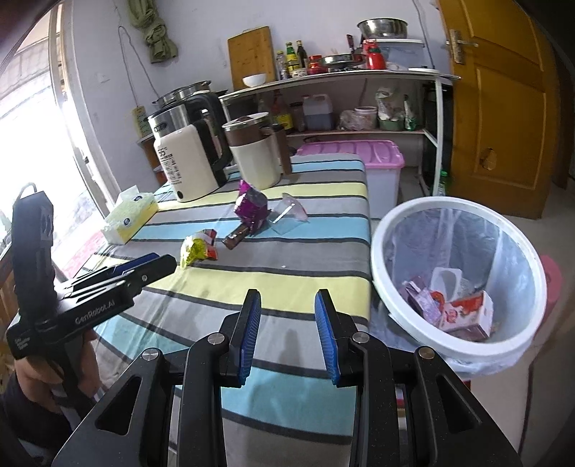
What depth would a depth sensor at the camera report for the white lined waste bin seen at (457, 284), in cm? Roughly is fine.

25

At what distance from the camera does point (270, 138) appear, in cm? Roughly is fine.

36

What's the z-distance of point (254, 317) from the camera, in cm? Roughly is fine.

10

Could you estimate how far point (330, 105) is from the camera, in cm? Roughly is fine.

105

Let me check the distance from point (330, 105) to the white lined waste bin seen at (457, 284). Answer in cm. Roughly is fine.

115

